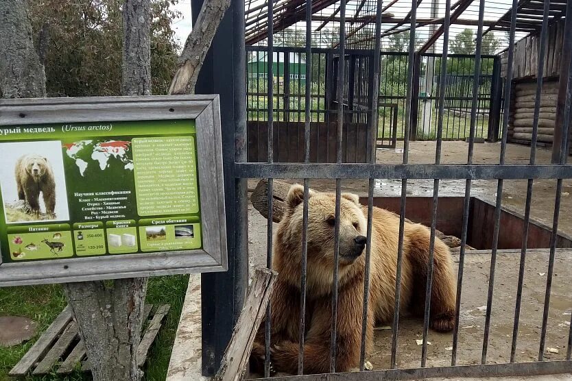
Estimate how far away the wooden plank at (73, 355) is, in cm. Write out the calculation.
Opposite edges: (82, 341), (57, 373)
Real size ≈ 34.7 cm
Apparent size = √((82 − 57)² + (373 − 341)²) = 41 px
Focal length ≈ 500 px
Depth = focal length × real size ÷ apparent size = 500 × 34.7 ÷ 41 = 423.2 cm
